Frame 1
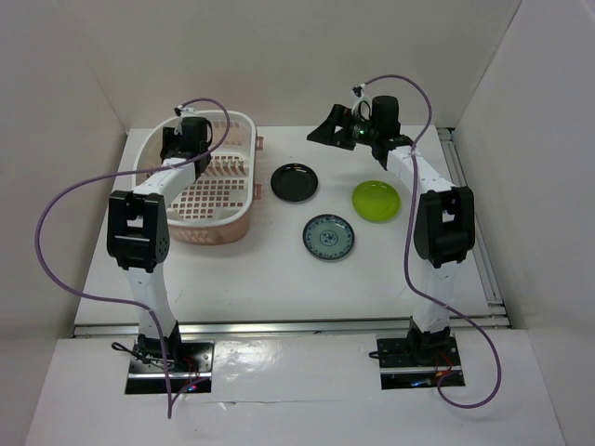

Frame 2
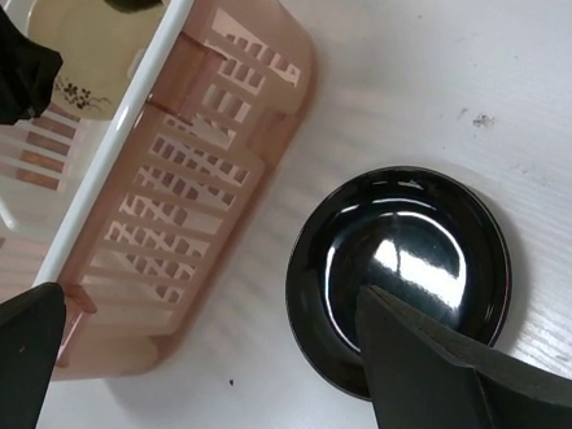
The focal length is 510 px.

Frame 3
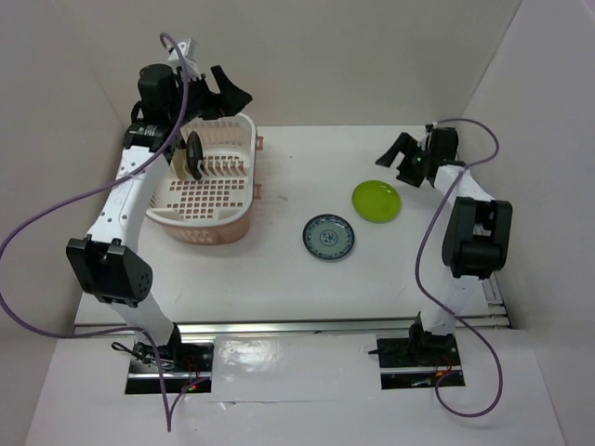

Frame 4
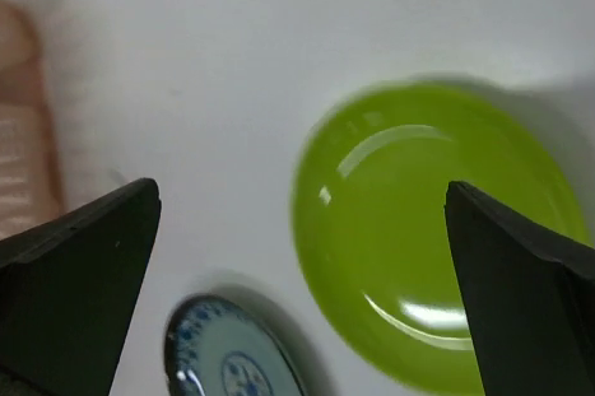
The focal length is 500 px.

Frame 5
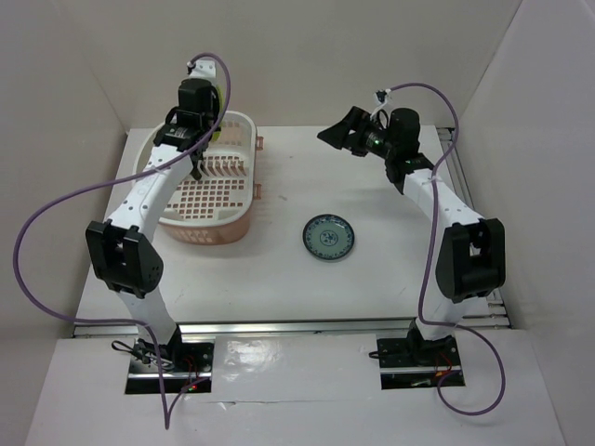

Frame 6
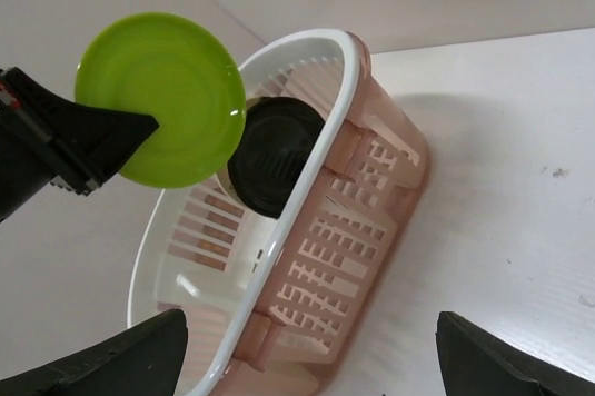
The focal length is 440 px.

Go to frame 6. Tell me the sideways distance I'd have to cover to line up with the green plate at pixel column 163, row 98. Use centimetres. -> 14.7 left
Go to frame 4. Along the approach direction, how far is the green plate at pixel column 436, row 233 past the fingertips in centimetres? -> 3.3
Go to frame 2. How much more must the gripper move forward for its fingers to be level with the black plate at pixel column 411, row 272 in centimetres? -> 10.5
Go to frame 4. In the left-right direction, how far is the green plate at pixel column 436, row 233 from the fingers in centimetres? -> 6.1 right
